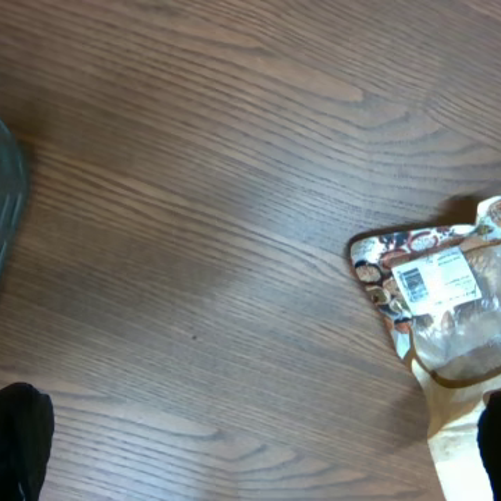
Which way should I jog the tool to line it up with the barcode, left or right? right
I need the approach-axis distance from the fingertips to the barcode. 20.8 centimeters
